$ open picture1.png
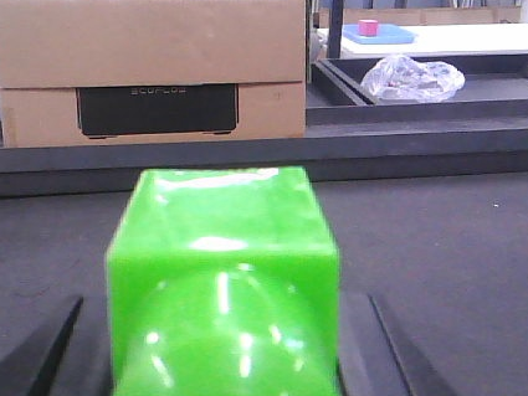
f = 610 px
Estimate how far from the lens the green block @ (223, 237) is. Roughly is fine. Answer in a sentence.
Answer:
It's about 9 centimetres away.
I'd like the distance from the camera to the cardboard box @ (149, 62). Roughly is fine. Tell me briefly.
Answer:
86 centimetres.
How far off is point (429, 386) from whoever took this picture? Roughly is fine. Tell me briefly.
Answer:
Close to 9 centimetres.
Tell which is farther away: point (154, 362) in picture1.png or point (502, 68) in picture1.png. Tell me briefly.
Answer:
Point (502, 68) in picture1.png, I'd say.
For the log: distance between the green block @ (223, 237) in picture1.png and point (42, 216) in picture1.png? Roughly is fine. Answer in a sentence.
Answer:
I get 79 centimetres.
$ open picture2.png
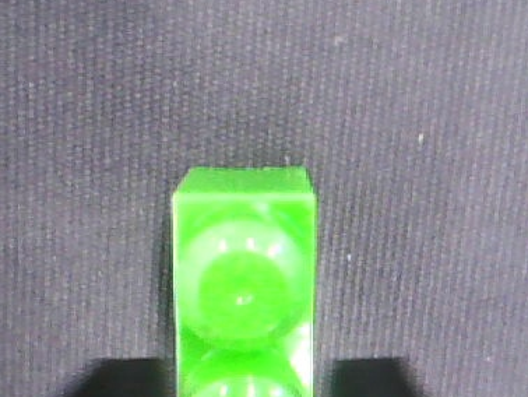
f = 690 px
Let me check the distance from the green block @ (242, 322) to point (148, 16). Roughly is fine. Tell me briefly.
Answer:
About 8 centimetres apart.
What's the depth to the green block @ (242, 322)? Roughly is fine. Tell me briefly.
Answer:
Approximately 13 centimetres.
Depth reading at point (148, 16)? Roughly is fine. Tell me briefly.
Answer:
Somewhere near 17 centimetres.
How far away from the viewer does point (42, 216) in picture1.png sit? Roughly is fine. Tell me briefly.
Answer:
Close to 83 centimetres.
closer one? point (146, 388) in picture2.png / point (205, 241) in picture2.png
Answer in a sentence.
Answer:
Point (146, 388) in picture2.png is in front.
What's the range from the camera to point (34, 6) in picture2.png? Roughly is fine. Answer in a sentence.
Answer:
Point (34, 6) in picture2.png sits about 17 centimetres away.
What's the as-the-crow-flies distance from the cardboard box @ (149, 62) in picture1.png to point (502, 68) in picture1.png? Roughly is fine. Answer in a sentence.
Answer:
That's roughly 139 centimetres.
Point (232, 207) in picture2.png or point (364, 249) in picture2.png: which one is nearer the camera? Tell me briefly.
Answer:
Point (232, 207) in picture2.png.
